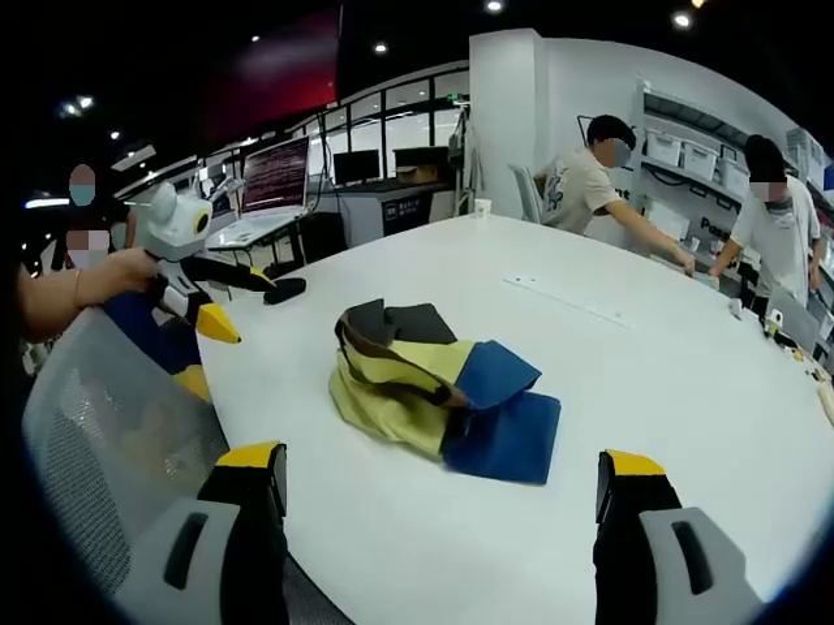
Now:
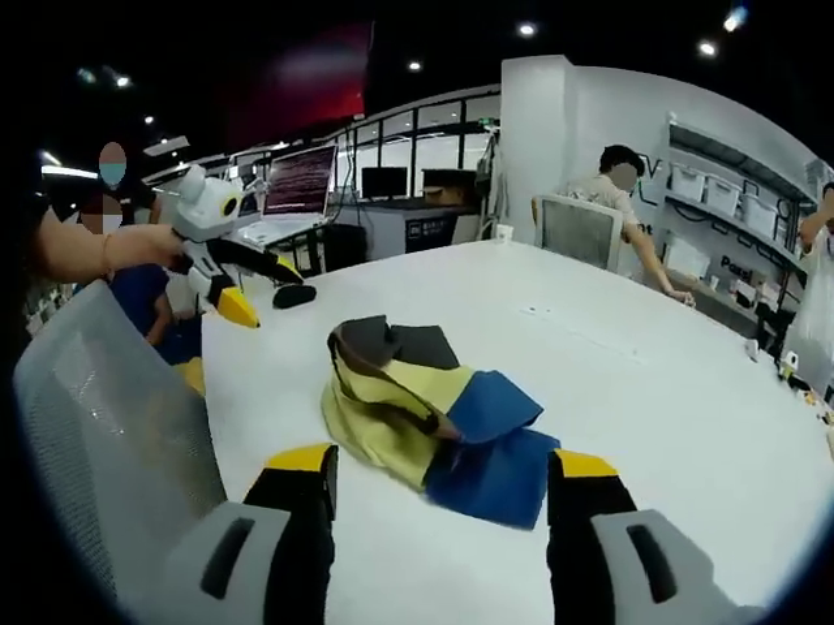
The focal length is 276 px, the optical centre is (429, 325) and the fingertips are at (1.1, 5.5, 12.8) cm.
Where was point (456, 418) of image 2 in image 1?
[464, 387]
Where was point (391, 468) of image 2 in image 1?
[407, 441]
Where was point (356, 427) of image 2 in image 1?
[370, 408]
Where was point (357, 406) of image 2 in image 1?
[367, 388]
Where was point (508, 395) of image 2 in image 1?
[508, 362]
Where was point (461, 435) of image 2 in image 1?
[471, 402]
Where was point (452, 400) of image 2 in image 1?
[457, 371]
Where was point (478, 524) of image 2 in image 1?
[494, 484]
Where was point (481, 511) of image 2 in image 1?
[495, 472]
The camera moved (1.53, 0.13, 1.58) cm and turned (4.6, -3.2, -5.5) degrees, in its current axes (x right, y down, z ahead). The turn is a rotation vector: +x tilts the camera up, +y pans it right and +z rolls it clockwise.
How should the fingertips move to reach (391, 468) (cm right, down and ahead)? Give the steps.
In image 1: (407, 441)
Lens distortion: too large to triangulate
Depth ≈ 22.8 cm
Right of the camera ≈ -3.5 cm
Down from the camera ≈ 13.1 cm
Offset = (right, down, depth) − fingertips = (-3.5, 13.1, 22.8) − (1.1, 5.5, 12.8) = (-4.6, 7.6, 10.0) cm
Is that point where the fingertips would close? no
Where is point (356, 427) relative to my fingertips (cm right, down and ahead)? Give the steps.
In image 1: (370, 408)
Lens distortion: too large to triangulate
Depth ≈ 24.5 cm
Right of the camera ≈ -7.0 cm
Down from the camera ≈ 9.8 cm
Offset = (right, down, depth) − fingertips = (-7.0, 9.8, 24.5) − (1.1, 5.5, 12.8) = (-8.1, 4.3, 11.7) cm
Is that point where the fingertips would close? no
